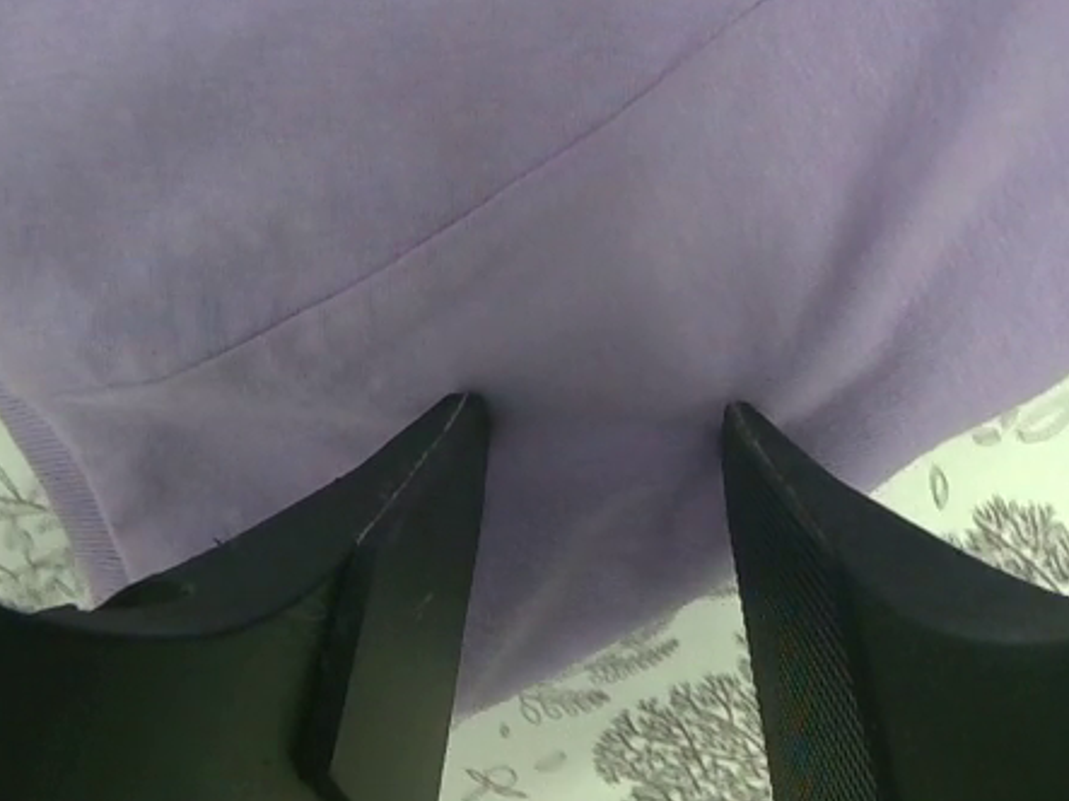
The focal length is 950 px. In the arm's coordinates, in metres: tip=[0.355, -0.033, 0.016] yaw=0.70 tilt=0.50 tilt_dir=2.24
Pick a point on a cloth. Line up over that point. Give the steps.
Cloth: pixel (616, 78)
Spot straight below the gripper: (597, 411)
Offset right in the image ≈ 0.003 m
Offset up in the image ≈ 0.053 m
Image right, in the arm's axes = (cos(yaw), sin(yaw)) = (cos(0.70), sin(0.70)) = (0.765, 0.644)
Image up, in the arm's axes = (-sin(yaw), cos(yaw)) = (-0.644, 0.765)
Move = offset right × image right + offset up × image up = 0.003 × (0.765, 0.644) + 0.053 × (-0.644, 0.765) = (-0.032, 0.042) m
New position = tip + move = (0.355, -0.033) + (-0.032, 0.042) = (0.323, 0.009) m
Distance to move = √((-0.032)² + 0.042²) = 0.053 m
Already lined up (within 0.02 m)? 0.053 ≥ 0.02, so no
